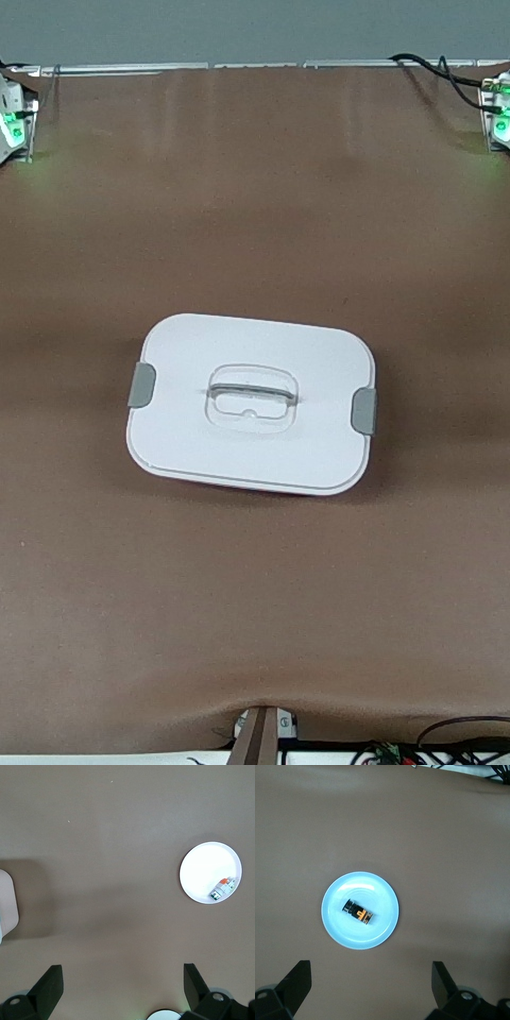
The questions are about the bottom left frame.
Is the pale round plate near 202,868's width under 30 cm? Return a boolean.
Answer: true
